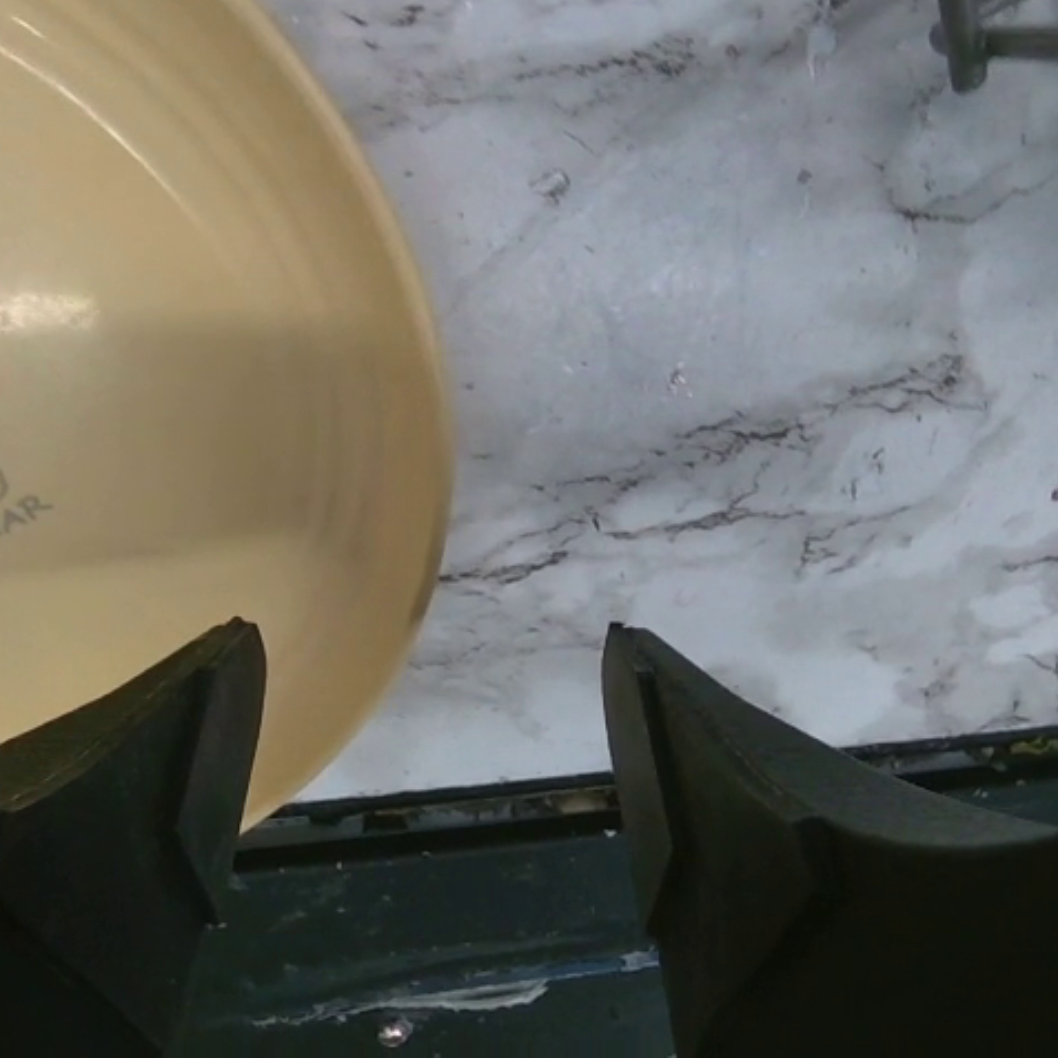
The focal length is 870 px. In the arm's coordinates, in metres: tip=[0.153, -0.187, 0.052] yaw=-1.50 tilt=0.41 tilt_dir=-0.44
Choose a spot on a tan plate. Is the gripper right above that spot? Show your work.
Tan plate: pixel (96, 364)
Where the gripper would land: (405, 555)
Gap right in the picture ~ -0.053 m
Gap up in the picture ~ 0.041 m
Picture right, in the arm's axes = (cos(yaw), sin(yaw)) = (cos(-1.50), sin(-1.50)) = (0.071, -0.997)
Picture up, in the arm's axes = (-sin(yaw), cos(yaw)) = (0.997, 0.071)
Move = gap right * picture right + gap up * picture up = -0.053 * (0.071, -0.997) + 0.041 * (0.997, 0.071) = (0.037, 0.056) m
New position = tip + move = (0.153, -0.187) + (0.037, 0.056) = (0.190, -0.131) m
Distance to move = sqrt(0.037**2 + 0.056**2) = 0.067 m
Lined up (within 0.02 m)? 0.067 >= 0.02, so no
